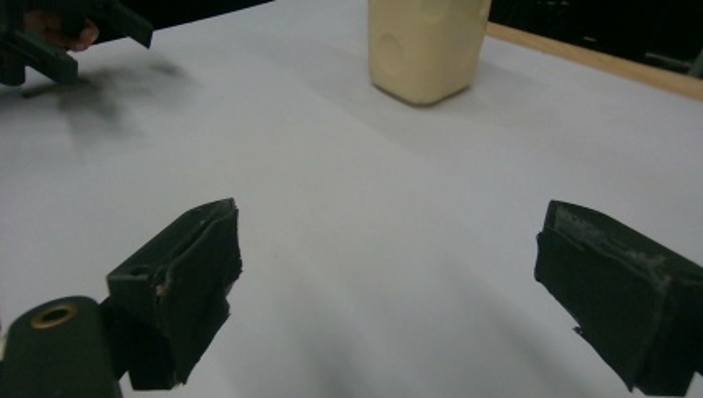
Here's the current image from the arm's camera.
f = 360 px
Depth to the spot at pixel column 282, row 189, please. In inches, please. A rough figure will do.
10
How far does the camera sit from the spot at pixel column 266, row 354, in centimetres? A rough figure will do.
17
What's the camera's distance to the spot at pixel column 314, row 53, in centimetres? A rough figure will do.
41
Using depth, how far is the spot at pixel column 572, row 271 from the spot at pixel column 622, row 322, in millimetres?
14
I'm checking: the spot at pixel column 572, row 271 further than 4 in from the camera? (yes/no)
no
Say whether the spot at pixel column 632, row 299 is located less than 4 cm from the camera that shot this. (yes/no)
no
